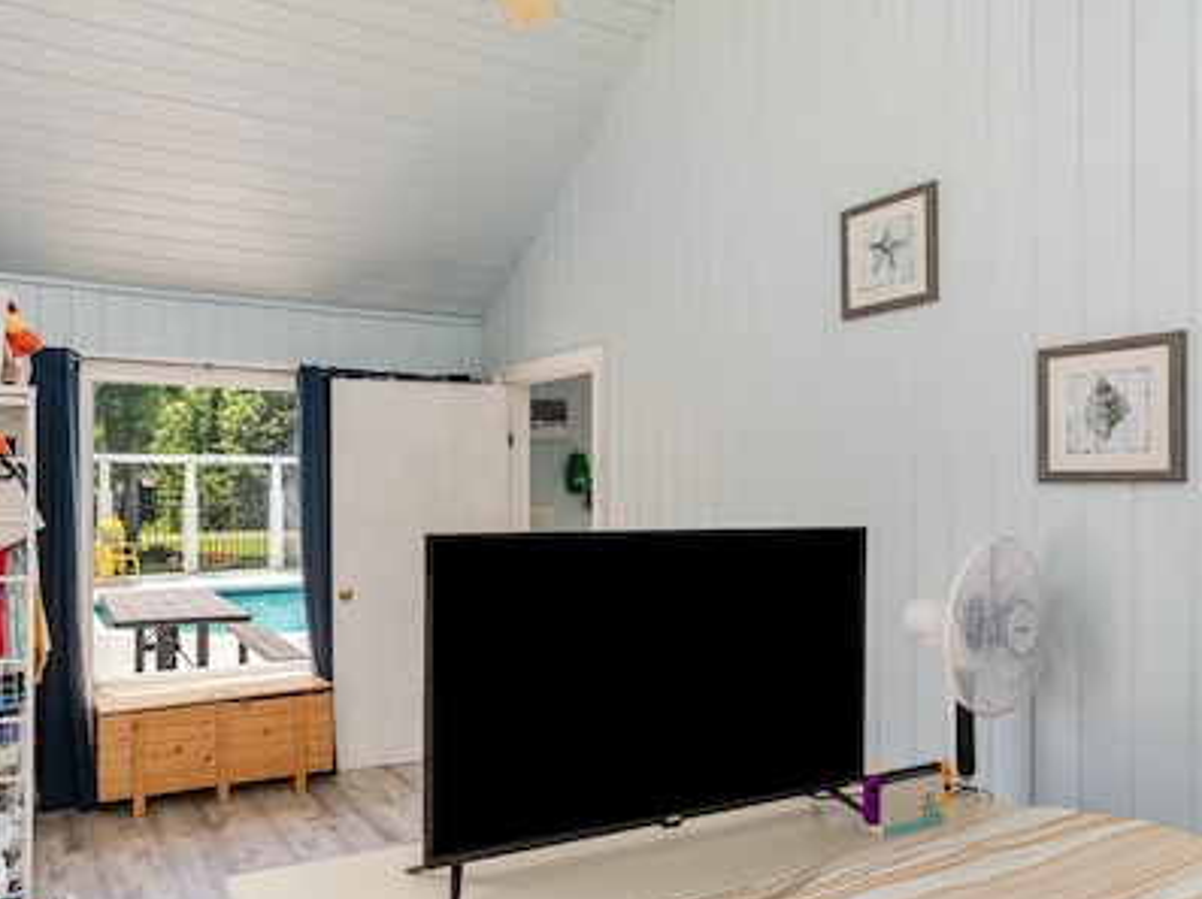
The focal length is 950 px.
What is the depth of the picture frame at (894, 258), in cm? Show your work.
Edge pixels: (934, 182), (843, 319)
Actual size ≈ 42.8 cm
Apparent size = √((934 − 843)² + (319 − 182)²) = 164 px
Depth = focal length × actual size ÷ apparent size = 950 × 42.8 ÷ 164 = 247.9 cm
